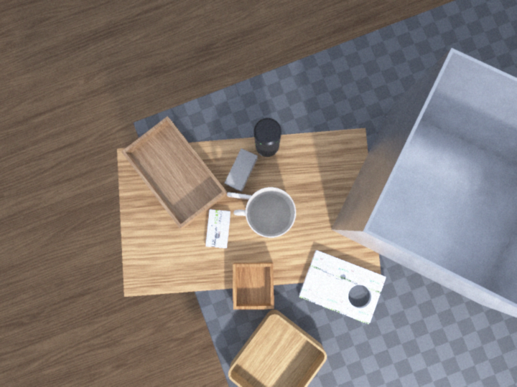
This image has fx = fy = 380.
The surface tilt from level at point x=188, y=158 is 0°.
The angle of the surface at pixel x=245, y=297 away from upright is 90°.
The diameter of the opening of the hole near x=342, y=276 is 0.5 inches.
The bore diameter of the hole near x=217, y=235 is 0.5 inches.
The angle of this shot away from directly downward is 5°.
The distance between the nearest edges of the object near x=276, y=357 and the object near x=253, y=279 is 0.3 inches.
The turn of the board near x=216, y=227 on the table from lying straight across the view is 85°.
